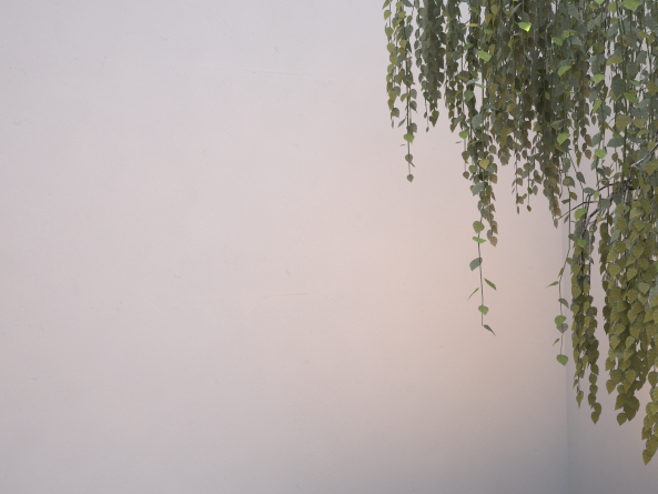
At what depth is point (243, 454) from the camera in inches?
153

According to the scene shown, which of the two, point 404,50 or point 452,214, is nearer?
point 404,50

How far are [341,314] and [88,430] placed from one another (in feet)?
3.34

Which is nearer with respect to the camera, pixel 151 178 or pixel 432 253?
pixel 151 178

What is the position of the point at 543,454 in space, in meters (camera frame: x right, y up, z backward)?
(0.99, -0.98, -4.35)

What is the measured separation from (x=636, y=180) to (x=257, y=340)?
7.73ft

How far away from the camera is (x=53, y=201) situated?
375cm

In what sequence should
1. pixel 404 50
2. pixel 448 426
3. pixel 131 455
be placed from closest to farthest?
1. pixel 404 50
2. pixel 131 455
3. pixel 448 426

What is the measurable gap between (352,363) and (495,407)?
2.38 feet

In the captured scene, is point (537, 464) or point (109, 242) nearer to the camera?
point (109, 242)

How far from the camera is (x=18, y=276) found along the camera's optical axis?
3.70 metres

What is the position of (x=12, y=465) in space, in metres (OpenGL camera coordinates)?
(-1.05, -0.77, -3.64)

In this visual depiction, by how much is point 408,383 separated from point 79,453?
4.20ft

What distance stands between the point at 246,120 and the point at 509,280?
1.33 m

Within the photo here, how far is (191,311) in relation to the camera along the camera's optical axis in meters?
3.87

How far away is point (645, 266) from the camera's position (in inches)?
55.6

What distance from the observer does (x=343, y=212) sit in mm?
4095

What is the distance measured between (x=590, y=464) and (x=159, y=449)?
1.87 m

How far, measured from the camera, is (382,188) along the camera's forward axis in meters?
4.16

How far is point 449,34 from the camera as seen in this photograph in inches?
91.8

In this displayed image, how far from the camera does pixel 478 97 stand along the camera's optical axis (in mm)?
4344

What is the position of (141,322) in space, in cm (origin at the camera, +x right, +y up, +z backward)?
(-67, -29, -381)

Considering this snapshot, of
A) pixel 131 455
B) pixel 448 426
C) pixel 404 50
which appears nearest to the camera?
pixel 404 50
